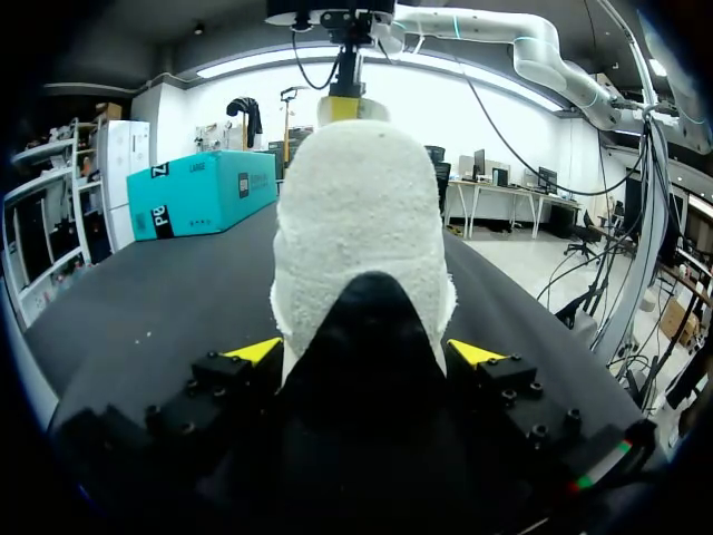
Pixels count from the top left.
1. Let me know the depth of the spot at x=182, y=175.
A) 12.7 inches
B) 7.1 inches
A
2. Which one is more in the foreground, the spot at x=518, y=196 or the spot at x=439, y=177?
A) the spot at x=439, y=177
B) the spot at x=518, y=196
A
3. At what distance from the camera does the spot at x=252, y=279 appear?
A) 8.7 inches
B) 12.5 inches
A
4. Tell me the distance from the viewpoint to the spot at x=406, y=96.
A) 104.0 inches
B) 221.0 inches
A
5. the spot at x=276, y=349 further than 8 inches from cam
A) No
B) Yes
A
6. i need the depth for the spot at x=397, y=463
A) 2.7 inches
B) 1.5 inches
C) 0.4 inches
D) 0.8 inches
A
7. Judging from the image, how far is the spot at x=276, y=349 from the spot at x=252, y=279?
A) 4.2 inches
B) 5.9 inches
B
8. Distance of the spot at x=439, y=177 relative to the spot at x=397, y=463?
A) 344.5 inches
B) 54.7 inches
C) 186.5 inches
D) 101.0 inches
D
